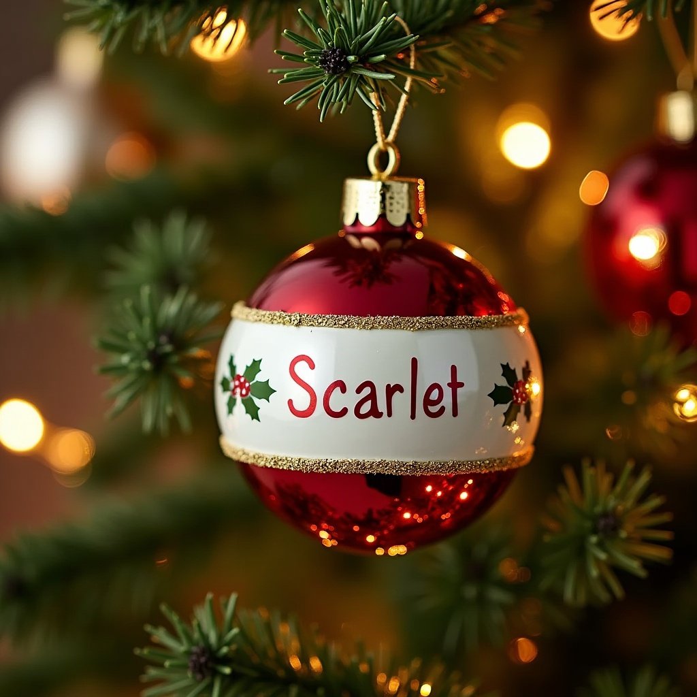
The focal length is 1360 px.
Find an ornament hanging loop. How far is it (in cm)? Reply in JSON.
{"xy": [396, 125], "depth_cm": 34.5}
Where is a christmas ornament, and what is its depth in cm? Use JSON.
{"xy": [378, 374], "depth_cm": 32.0}
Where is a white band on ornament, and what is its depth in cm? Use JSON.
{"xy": [377, 393], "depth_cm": 32.0}
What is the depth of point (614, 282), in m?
0.405
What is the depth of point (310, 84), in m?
0.309
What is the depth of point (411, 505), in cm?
33.0
